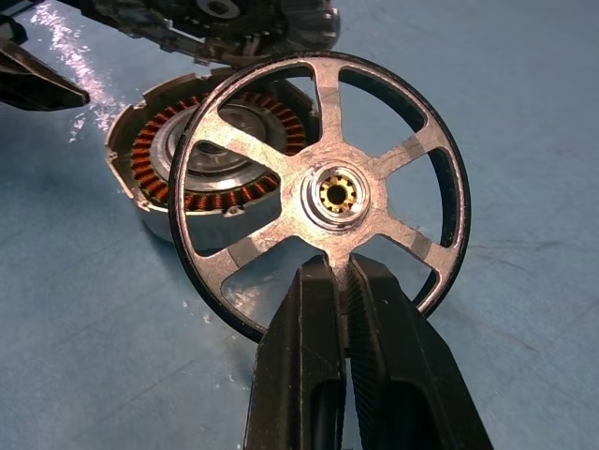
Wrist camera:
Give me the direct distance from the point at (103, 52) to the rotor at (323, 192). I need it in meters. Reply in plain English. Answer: Just about 0.249 m.
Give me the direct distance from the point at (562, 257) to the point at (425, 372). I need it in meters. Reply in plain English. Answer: Just about 0.148 m.
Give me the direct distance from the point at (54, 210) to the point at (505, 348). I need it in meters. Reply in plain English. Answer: Just about 0.217 m.
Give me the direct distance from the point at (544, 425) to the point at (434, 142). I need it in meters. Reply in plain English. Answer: Just about 0.111 m.
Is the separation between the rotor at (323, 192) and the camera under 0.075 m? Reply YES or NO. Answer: NO
